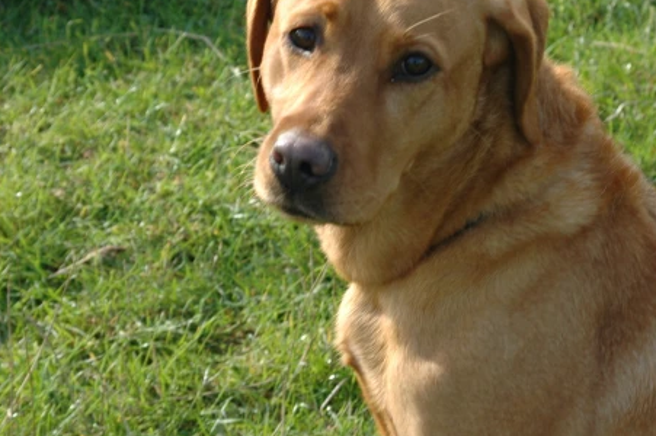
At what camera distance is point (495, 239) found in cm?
293

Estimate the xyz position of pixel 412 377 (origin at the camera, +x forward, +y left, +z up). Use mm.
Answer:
(2876, -188, -355)

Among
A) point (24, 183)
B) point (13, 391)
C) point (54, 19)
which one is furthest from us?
point (54, 19)

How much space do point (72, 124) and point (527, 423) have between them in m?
2.74

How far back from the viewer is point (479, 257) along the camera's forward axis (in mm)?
2926

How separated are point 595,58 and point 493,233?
2.43m

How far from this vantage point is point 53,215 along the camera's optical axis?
459 cm

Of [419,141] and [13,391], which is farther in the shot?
[13,391]

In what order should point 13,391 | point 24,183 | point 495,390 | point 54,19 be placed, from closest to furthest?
point 495,390 → point 13,391 → point 24,183 → point 54,19

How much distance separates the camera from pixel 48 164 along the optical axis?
4808 millimetres

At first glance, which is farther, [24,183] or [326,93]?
[24,183]

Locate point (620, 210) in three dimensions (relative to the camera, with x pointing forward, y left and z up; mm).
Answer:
(2940, -668, 18)

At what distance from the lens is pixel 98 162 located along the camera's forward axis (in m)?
4.82

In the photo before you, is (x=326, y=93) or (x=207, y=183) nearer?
(x=326, y=93)

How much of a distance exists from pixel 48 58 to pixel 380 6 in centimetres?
283

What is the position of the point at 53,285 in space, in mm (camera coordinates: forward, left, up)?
(4394, 938, -231)

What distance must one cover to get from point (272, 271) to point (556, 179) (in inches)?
64.3

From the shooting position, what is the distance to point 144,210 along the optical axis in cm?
464

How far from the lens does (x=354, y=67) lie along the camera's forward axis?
2.84m

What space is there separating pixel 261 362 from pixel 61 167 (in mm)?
1298

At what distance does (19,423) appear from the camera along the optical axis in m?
3.78

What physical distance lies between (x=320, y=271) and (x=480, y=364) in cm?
156

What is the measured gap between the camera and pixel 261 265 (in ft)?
14.5
